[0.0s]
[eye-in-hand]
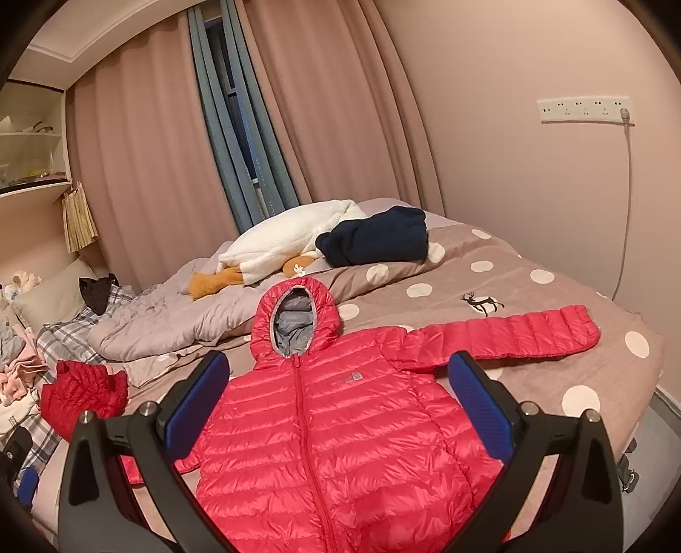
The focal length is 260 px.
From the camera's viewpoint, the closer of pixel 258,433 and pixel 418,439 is pixel 418,439.
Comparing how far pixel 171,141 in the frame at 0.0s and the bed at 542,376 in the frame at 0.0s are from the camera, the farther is pixel 171,141 in the frame at 0.0s.
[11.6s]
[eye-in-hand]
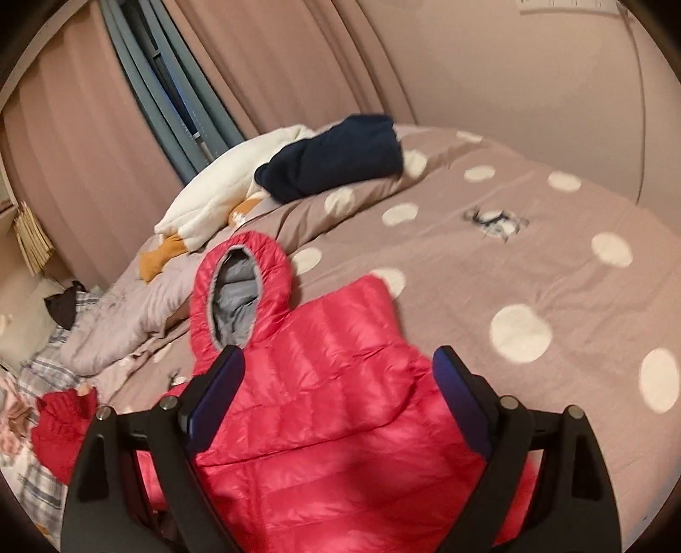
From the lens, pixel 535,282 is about 0.225 meters away.
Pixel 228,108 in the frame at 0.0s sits 1.096 meters from the camera.
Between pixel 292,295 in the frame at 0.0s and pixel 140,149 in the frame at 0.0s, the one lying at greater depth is pixel 140,149 in the frame at 0.0s.
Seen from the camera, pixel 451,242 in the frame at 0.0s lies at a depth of 0.710 meters.
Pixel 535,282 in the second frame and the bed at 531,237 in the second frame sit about 0.074 meters from each other.
